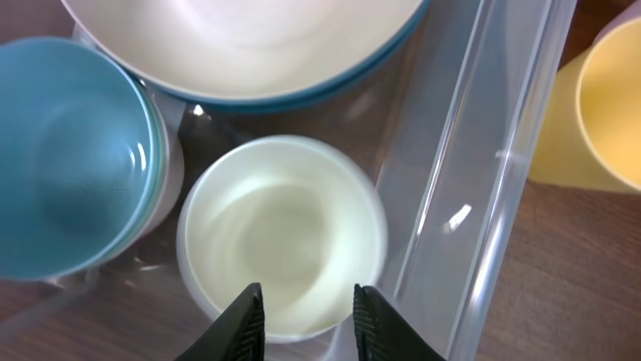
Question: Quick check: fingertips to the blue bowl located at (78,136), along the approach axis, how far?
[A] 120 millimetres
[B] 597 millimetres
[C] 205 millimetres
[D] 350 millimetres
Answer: A

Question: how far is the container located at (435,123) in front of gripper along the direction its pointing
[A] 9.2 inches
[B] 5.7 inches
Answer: B

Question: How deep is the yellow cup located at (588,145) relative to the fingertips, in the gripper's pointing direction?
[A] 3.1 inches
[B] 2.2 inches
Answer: B

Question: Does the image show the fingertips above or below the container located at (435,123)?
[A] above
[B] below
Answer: B

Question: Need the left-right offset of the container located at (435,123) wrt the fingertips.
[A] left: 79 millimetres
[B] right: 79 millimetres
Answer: B

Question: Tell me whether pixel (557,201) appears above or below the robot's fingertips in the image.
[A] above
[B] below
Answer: A

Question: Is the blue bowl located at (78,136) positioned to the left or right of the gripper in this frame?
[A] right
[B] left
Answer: B

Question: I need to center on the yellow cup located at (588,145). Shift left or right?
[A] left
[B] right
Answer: B

